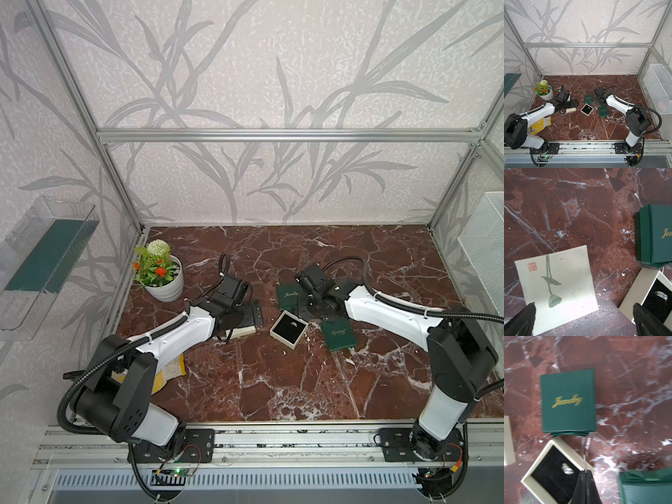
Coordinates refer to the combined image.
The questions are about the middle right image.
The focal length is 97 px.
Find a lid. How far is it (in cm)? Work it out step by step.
Position in the image: (558, 287)
Opposite edges: (550, 253), (567, 322)
Apparent size = √((567 - 550)² + (322 - 253)²) = 71 px
Physical size ≈ 8.6 cm
Depth = focal length · physical size / apparent size = 97 · 8.6 / 71 = 11.7 cm
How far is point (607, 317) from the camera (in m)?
0.17
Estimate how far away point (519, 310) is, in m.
0.13
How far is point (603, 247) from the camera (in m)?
0.16
